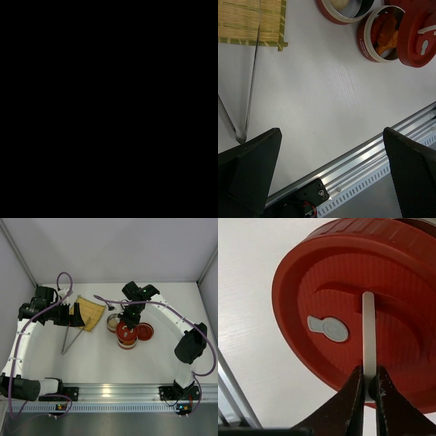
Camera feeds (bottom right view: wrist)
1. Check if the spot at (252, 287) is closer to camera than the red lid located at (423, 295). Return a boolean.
false
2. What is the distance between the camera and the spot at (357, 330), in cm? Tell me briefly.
Approximately 15.2 centimetres.
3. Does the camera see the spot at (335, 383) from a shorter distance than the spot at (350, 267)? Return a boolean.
false
